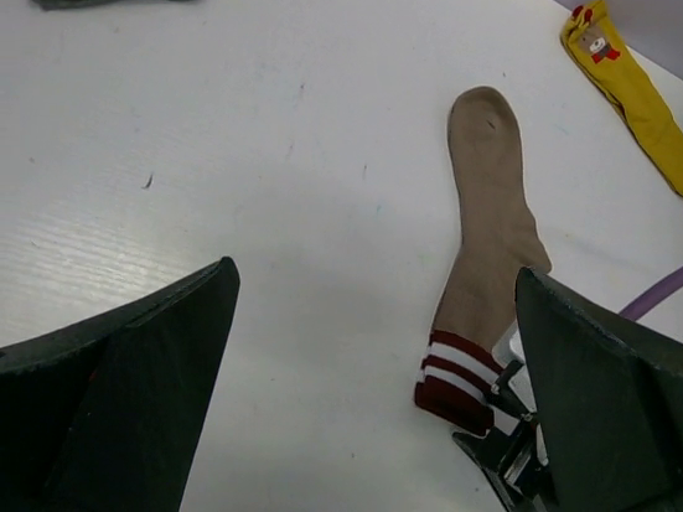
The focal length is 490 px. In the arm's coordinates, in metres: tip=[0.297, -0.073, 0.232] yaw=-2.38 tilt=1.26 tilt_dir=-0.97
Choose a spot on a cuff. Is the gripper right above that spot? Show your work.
Cuff: pixel (459, 372)
Going straight down, the gripper lands at: (247, 337)
Gap right in the picture: about 0.169 m
Gap up in the picture: about -0.020 m
Picture right, in the arm's axes = (cos(yaw), sin(yaw)) = (cos(-2.38), sin(-2.38)) = (-0.724, -0.690)
Picture up, in the arm's axes = (-sin(yaw), cos(yaw)) = (0.690, -0.724)
Move = gap right * picture right + gap up * picture up = 0.169 * (-0.724, -0.690) + (-0.020) * (0.690, -0.724) = (-0.136, -0.102) m
Goal = tip + move = (0.297, -0.073) + (-0.136, -0.102) = (0.161, -0.175) m
Distance to move = sqrt((-0.136)^2 + (-0.102)^2) = 0.170 m
Lined up (within 0.02 m)? 0.170 >= 0.02, so no
